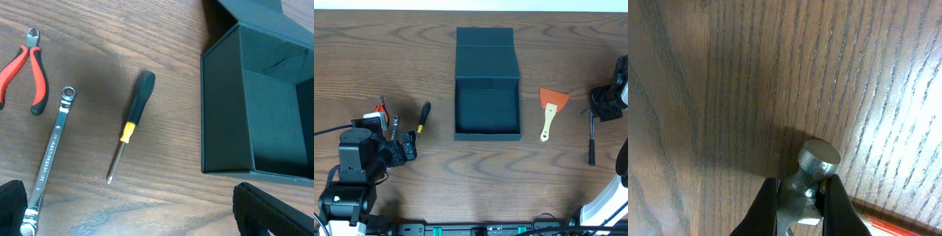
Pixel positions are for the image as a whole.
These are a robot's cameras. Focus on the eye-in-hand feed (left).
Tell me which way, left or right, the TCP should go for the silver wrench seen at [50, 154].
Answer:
Left.
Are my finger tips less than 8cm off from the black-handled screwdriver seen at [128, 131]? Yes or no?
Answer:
No.
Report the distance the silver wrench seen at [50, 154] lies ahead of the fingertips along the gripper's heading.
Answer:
0.115m.
